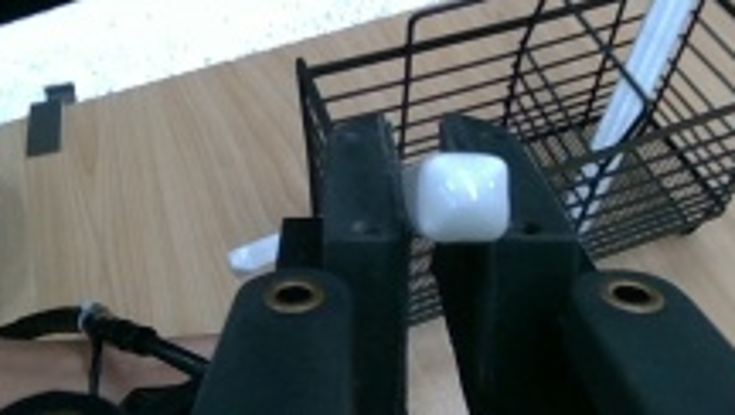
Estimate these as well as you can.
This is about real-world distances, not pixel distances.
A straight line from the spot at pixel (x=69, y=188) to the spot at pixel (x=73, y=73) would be 1005 mm long.
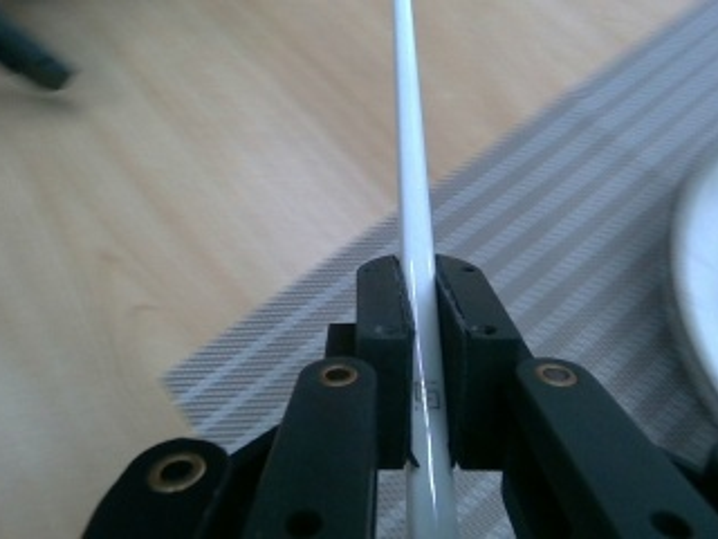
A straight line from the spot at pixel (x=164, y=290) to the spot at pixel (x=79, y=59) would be 143 mm long.
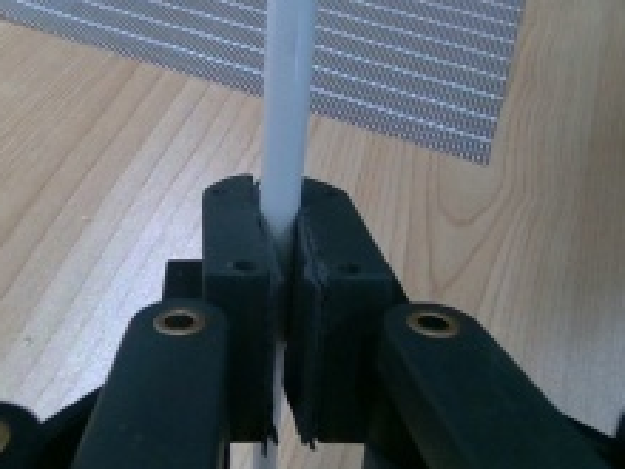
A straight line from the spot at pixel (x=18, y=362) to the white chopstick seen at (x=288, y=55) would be 126 mm long.
